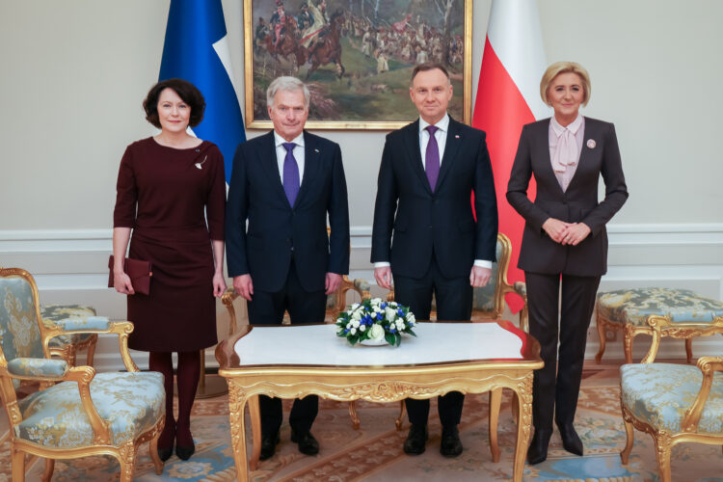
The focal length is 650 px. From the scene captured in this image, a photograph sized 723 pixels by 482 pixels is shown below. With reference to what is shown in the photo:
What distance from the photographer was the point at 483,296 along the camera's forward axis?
13.5 feet

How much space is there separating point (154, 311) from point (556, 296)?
181 centimetres

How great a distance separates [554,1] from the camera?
4.50 meters

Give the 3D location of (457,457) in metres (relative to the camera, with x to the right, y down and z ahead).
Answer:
(0.44, 1.00, 3.00)

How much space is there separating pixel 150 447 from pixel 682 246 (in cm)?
385

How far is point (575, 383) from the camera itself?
118 inches

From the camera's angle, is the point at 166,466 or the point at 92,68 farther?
the point at 92,68

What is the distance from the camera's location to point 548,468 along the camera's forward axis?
9.42 feet

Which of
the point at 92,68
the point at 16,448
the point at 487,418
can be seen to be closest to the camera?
the point at 16,448

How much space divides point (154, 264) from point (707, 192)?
12.8 ft

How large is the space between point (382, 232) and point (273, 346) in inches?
30.9

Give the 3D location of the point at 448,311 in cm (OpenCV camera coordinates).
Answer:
(40, 33, 300)

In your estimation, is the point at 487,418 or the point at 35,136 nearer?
the point at 487,418

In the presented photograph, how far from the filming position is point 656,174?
4664 millimetres

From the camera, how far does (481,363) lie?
90.5 inches

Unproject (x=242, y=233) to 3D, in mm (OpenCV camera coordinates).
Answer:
(-542, -33, 2943)

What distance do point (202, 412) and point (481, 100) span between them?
102 inches

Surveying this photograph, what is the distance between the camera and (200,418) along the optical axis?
3557 mm

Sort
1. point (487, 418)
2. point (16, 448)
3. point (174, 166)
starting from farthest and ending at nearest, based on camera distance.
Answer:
point (487, 418)
point (174, 166)
point (16, 448)

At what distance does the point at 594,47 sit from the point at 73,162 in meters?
3.68

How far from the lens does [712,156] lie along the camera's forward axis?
15.3 ft

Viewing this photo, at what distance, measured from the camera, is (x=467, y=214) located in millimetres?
2957
